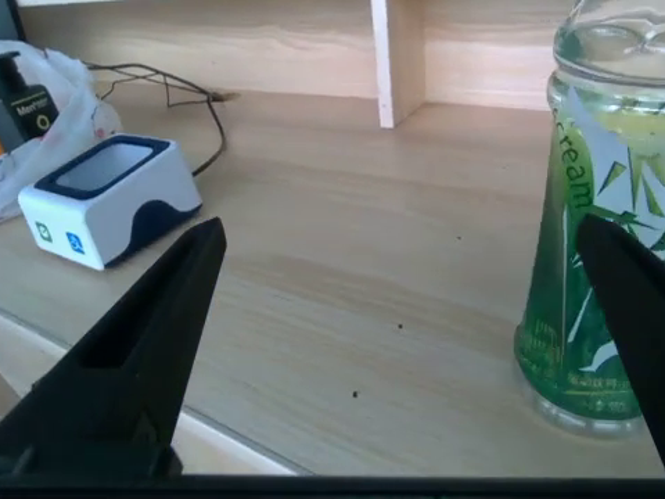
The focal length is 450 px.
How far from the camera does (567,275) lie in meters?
0.166

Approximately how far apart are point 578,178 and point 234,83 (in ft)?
2.453

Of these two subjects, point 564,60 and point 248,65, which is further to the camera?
point 248,65

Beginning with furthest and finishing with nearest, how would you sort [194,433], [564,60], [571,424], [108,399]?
[194,433]
[571,424]
[564,60]
[108,399]

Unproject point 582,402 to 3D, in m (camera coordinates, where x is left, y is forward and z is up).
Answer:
(-0.115, 0.196, -0.070)

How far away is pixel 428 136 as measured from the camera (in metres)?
0.516

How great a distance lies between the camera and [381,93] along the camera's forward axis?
1.771 feet

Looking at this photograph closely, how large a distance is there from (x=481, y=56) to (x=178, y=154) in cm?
37.2

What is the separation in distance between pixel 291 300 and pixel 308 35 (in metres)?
0.483

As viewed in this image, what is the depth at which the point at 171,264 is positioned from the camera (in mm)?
102

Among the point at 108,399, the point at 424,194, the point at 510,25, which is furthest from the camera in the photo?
the point at 510,25

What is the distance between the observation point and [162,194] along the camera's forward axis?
1.326 ft

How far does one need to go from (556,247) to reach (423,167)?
0.306 metres

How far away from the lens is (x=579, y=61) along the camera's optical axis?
0.431ft

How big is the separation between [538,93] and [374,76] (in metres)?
0.227

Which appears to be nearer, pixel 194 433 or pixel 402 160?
pixel 194 433

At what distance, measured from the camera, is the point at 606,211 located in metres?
0.141

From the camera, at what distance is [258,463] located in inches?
9.32

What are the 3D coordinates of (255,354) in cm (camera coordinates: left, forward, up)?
(4.9, 29.2, -6.7)

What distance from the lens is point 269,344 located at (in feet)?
0.974

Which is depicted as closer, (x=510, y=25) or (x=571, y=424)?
(x=571, y=424)

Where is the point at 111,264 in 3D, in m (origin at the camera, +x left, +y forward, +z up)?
(0.178, 0.377, -0.012)

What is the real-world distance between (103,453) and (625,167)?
147 mm
